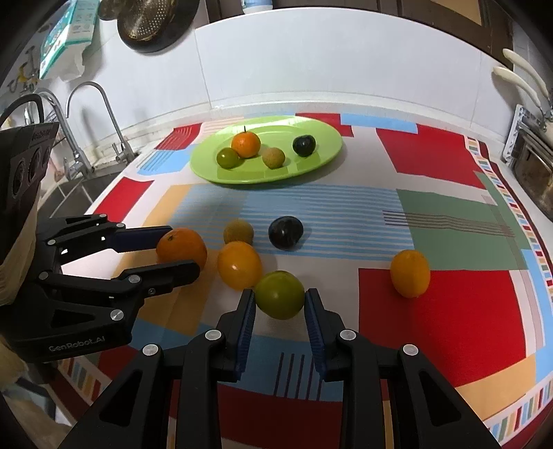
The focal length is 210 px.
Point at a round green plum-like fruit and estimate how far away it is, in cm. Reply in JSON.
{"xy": [280, 294], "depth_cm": 11.1}
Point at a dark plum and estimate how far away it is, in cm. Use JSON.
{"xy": [304, 145], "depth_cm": 24.9}
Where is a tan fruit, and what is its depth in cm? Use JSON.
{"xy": [273, 158], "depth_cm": 23.7}
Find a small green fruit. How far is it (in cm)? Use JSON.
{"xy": [227, 158], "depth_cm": 25.2}
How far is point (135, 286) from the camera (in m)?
0.090
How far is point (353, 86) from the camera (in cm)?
30.9
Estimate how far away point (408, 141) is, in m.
0.292
